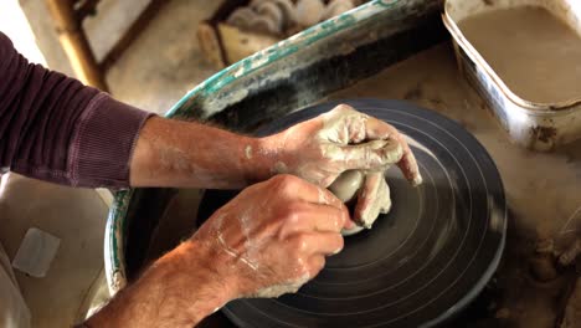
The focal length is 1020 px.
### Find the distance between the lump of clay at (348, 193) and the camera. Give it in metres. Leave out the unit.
1.115

